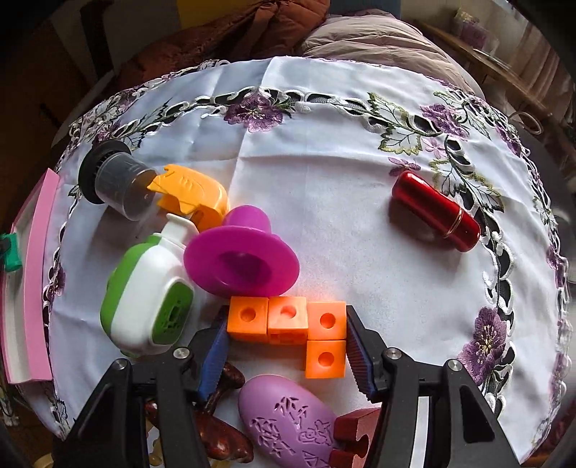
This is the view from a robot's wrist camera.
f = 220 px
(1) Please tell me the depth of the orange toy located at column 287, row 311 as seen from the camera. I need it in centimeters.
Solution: The distance from the camera to the orange toy located at column 287, row 311 is 10.5 centimeters.
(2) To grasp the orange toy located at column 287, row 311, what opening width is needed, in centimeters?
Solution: The estimated width of the orange toy located at column 287, row 311 is 1.9 centimeters.
